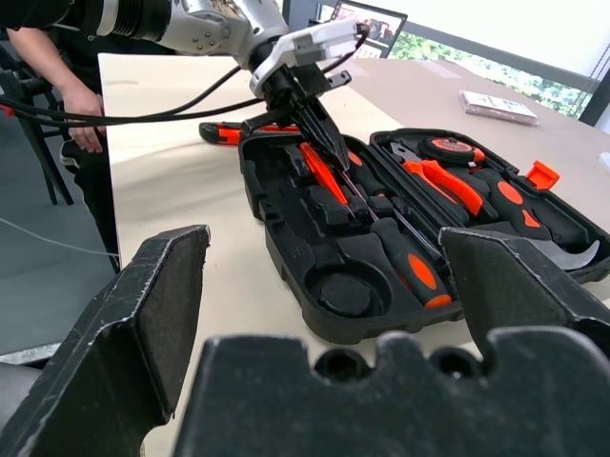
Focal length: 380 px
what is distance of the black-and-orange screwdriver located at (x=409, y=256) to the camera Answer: Its depth is about 27.6 cm.
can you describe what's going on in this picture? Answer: an open black case full of hand tools sits on a light table, and a robot arm is reaching into it from the far side. dark gripper fingers frame the bottom of the view. someone is partly visible at the left, and there's a window in the background.
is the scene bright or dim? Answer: bright, with daylight from a window
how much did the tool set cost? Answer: can't tell from a photo
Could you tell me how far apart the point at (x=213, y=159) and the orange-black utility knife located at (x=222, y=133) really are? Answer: My estimate is 3.2 cm.
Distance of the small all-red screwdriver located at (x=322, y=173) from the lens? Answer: I'd estimate 35.2 cm.
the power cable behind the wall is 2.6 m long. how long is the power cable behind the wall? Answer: the power cable behind the wall is 2.6 m long.
